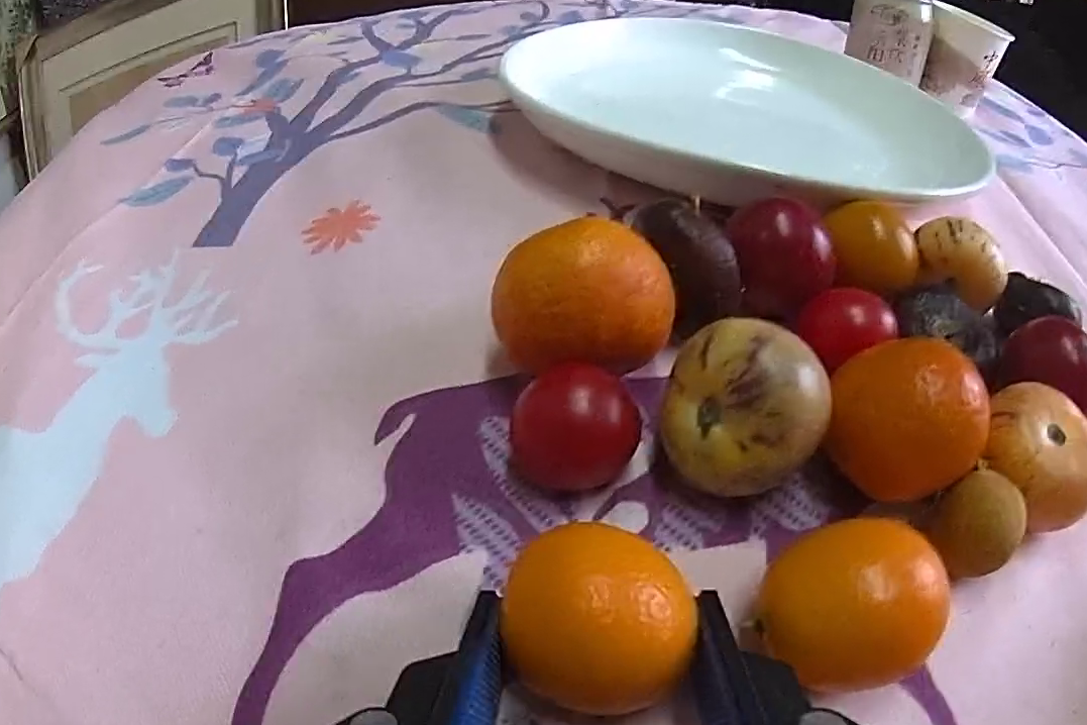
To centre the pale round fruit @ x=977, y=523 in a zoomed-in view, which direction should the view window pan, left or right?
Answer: Right.
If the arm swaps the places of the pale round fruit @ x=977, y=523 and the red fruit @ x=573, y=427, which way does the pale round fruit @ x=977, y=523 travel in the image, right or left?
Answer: Left.
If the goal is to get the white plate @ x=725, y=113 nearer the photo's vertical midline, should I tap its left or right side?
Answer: Right.
